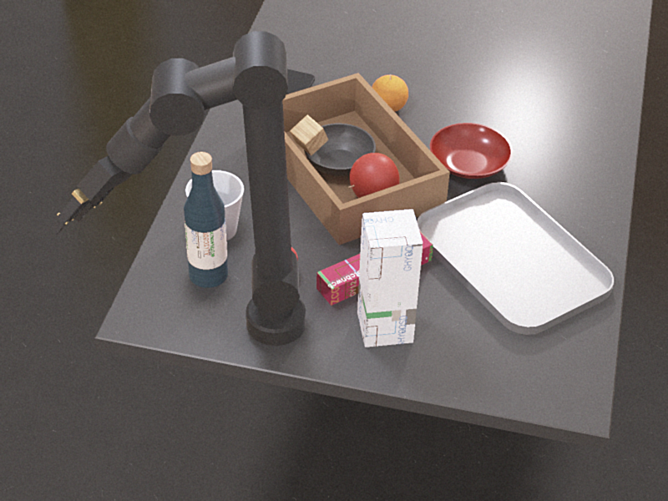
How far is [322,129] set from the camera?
209.3cm

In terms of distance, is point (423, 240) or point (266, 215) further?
point (423, 240)

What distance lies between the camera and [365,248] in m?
1.780

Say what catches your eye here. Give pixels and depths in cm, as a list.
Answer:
- box (389, 277): 177.5 cm
- bottle (205, 226): 186.2 cm

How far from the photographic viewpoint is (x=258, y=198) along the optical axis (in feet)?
5.554

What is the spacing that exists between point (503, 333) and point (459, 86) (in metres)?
0.612

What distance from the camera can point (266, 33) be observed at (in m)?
1.577

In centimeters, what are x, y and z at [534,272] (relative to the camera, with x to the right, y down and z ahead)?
(31.3, 3.4, 198.5)

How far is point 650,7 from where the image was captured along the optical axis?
2540 mm

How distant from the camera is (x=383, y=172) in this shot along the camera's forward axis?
2.036m

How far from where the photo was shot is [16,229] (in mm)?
3152

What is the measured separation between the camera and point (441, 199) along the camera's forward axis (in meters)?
2.078

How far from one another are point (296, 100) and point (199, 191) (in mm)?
412

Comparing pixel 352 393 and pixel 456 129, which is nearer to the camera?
pixel 352 393

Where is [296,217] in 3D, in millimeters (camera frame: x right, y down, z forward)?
(-60, -54, 2070)

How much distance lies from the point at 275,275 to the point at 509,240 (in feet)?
1.450

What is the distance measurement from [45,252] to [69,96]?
625mm

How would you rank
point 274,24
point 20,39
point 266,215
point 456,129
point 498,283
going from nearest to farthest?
point 266,215 → point 498,283 → point 456,129 → point 274,24 → point 20,39
